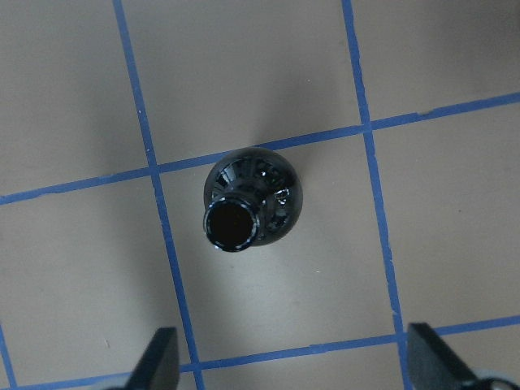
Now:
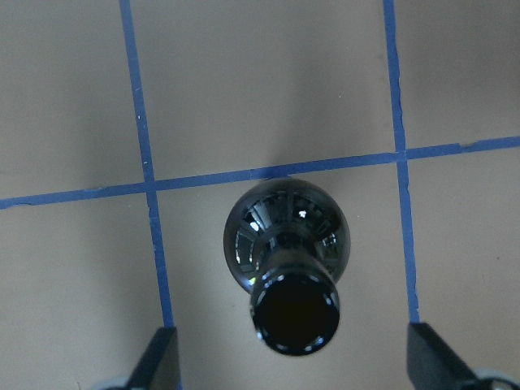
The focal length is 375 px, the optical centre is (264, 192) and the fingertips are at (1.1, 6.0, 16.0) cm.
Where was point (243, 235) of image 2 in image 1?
[217, 192]
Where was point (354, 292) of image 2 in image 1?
[335, 248]
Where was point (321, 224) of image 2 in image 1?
[277, 182]
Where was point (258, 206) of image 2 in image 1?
[228, 169]
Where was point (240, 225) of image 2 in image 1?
[215, 186]
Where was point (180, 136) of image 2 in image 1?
[176, 125]
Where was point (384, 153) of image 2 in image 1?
[351, 126]
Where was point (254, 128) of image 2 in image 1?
[237, 114]
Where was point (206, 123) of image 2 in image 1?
[196, 112]
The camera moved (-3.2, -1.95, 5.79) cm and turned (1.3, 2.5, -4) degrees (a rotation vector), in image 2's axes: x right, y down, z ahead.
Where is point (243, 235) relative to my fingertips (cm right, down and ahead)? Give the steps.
In image 1: (217, 192)
Lens distortion: small
Without the rotation = (217, 192) rotated by (-1.3, -2.5, 4) degrees = (200, 197)
Parallax in x = 200 − 243 = -43 px
Pixels from centre = 200 − 264 = -64 px
Depth = (focal length × move right − pixels from centre × move ahead) ÷ parallax = (375 × (-3.2) − (-64) × 5.79) ÷ (-43) = (-1200 − (-370.56)) ÷ (-43) = -829.44 ÷ (-43) = 19.3 cm
Right of the camera = (x − centre x) × depth ÷ focal length = (243 − 264) × 19.3 ÷ 375 = -1.1 cm
Down from the camera = (y − centre y) × depth ÷ focal length = (235 − 192) × 19.3 ÷ 375 = 2.2 cm
From the fingertips = (right, down, depth) − fingertips = (-1.1, 2.2, 19.3) − (1.1, 6.0, 16.0) = (-2.2, -3.8, 3.3) cm
Would the fingertips close on that exact spot? no
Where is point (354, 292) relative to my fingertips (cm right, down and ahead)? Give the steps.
In image 1: (335, 248)
Lens distortion: small
Without the rotation = (335, 248) rotated by (-1.3, -2.5, 4) degrees = (314, 261)
Parallax in x = 314 − 354 = -40 px
Pixels from centre = 314 − 264 = 50 px
Depth = (focal length × move right − pixels from centre × move ahead) ÷ parallax = (375 × (-3.2) − 50 × 5.79) ÷ (-40) = (-1200 − 289.5) ÷ (-40) = -1489.5 ÷ (-40) = 37.2 cm
Right of the camera = (x − centre x) × depth ÷ focal length = (354 − 264) × 37.2 ÷ 375 = 8.9 cm
Down from the camera = (y − centre y) × depth ÷ focal length = (292 − 192) × 37.2 ÷ 375 = 9.9 cm
From the fingertips = (right, down, depth) − fingertips = (8.9, 9.9, 37.2) − (1.1, 6.0, 16.0) = (7.8, 3.9, 21.2) cm
Would the fingertips close on that exact spot? no
